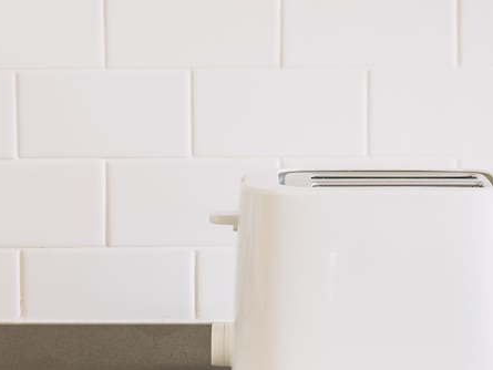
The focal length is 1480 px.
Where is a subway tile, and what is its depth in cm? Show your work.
Pixel: (368, 163)
Opposite edges: (281, 163), (456, 163)
Size in pixels = 456 - 281 = 175 px
Actual size ≈ 18.4 cm
Distance from the camera = focal length * actual size / size in pixels = 1480 * 18.4 / 175 = 155.6 cm
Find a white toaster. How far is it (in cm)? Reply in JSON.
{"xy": [375, 295], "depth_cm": 134.5}
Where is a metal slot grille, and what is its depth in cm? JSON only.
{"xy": [386, 177], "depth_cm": 141.5}
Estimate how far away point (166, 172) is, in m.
1.557
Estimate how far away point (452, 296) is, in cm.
134.5
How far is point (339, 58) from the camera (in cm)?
155.0
